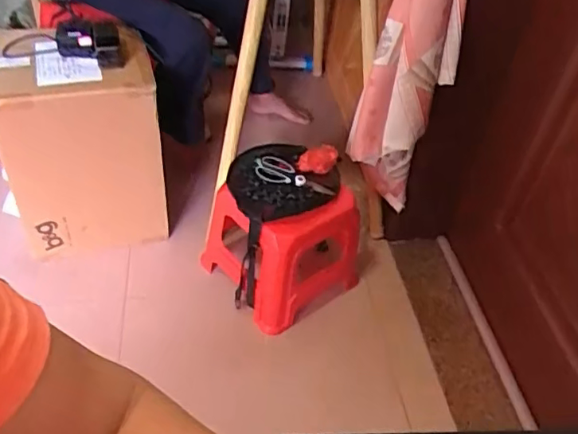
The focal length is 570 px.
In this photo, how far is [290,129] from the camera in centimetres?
211.8

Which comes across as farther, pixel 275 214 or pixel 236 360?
pixel 236 360

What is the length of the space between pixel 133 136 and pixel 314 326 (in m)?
0.68

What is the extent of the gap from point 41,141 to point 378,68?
30.44 inches

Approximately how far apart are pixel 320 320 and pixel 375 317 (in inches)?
5.88

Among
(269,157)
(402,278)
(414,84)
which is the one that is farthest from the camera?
(402,278)

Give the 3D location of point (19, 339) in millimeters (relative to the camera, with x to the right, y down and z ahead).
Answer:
(-132, 60, 279)

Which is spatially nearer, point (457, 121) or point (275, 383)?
point (457, 121)

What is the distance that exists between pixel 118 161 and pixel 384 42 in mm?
675

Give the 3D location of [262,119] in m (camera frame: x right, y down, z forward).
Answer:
(-0.100, -0.368, 2.133)

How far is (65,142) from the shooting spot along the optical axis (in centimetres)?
130.1

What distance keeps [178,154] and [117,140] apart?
0.31m

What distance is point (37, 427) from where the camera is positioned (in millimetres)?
289

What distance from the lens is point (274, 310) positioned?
1.31 metres

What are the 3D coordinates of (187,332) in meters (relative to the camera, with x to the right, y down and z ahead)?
(-0.271, 0.309, 1.522)

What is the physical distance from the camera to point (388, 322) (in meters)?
1.46

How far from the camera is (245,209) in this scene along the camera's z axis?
4.126ft

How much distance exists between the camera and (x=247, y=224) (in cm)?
129.0

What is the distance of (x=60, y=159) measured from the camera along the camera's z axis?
1314 millimetres

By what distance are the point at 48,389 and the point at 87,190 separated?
115.0 cm

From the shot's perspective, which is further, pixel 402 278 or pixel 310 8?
pixel 310 8

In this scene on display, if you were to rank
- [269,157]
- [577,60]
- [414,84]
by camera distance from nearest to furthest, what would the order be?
[577,60], [414,84], [269,157]

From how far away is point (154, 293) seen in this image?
1.55m
